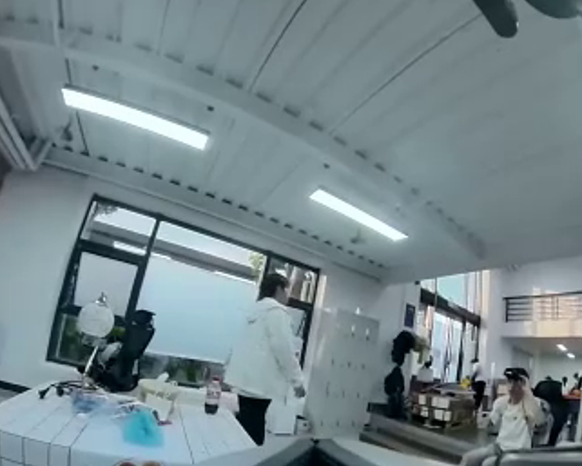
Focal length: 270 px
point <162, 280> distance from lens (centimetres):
343.3
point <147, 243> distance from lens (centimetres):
346.0
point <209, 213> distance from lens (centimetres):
361.2
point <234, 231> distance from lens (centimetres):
396.9
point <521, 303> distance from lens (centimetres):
409.4
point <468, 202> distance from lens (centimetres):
259.6
